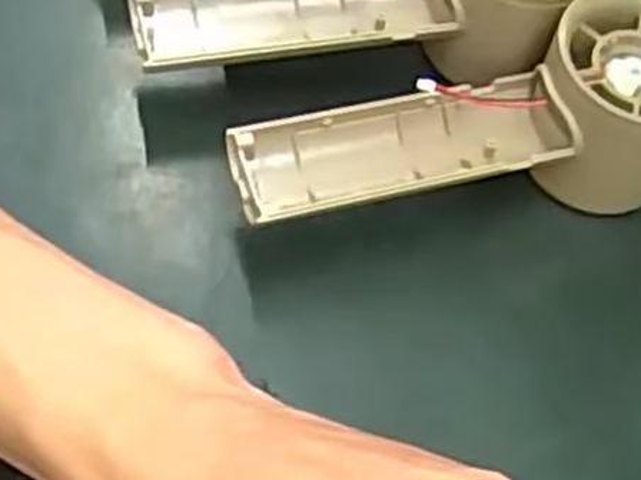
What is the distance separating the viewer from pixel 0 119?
343mm

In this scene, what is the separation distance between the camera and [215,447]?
217mm

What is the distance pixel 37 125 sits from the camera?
1.124 ft

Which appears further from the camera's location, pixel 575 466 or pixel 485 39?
pixel 485 39

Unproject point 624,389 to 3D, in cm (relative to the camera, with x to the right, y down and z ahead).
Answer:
(9.4, 4.6, 31.2)

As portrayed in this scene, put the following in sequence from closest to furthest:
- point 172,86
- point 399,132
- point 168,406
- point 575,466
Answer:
point 168,406, point 575,466, point 399,132, point 172,86

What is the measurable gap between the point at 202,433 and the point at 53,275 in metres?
0.061

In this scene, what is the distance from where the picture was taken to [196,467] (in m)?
0.214

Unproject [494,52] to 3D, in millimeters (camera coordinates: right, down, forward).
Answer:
(59, -64, 349)

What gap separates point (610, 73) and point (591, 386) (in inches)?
3.99

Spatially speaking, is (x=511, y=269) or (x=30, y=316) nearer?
(x=30, y=316)

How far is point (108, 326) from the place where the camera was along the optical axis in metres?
0.245

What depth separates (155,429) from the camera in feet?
0.734

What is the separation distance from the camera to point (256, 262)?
33.7 centimetres

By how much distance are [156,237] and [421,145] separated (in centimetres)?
8.9

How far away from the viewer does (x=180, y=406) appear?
230 millimetres

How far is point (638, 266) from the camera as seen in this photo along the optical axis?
0.341 m

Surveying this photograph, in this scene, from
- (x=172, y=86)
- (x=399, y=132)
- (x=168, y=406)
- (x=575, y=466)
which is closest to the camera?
(x=168, y=406)

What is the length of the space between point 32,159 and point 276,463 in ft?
0.541

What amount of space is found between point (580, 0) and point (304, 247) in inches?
4.76

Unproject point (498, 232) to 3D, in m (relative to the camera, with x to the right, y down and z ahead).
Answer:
(0.060, -0.003, 0.346)

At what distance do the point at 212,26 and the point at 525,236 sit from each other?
12.8 centimetres

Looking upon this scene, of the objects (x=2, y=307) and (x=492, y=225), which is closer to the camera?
(x=2, y=307)
